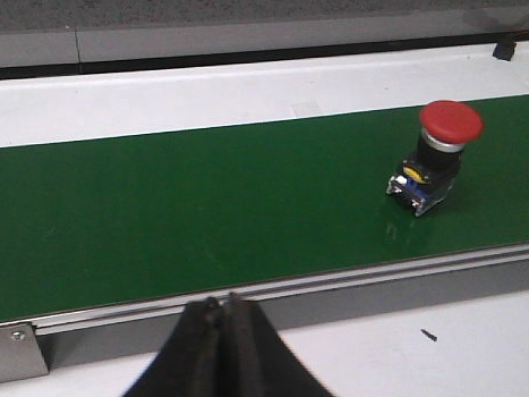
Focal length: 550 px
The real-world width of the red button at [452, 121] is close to 3.6 cm.
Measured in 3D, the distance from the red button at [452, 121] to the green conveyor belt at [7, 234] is 29.5 cm.
